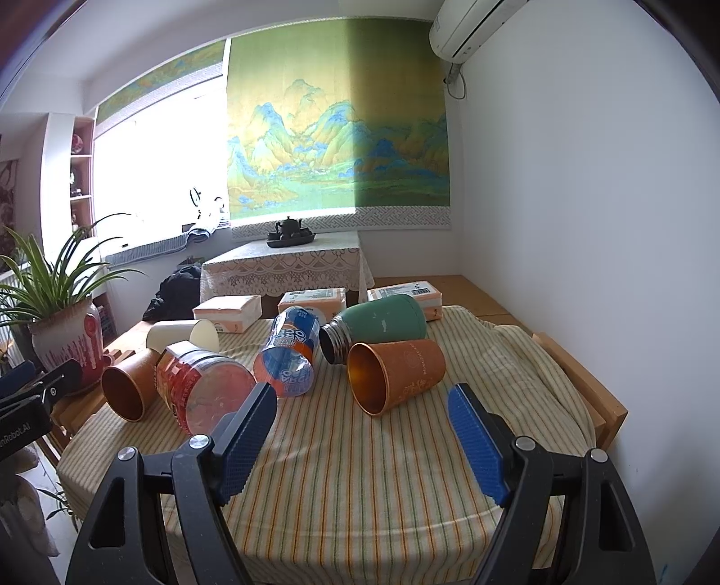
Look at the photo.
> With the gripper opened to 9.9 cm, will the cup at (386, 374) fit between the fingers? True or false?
true
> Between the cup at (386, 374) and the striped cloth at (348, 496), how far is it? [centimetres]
roughly 10.6 cm
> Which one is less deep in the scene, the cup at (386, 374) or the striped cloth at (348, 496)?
the striped cloth
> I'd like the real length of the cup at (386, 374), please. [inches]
roughly 3.9 in
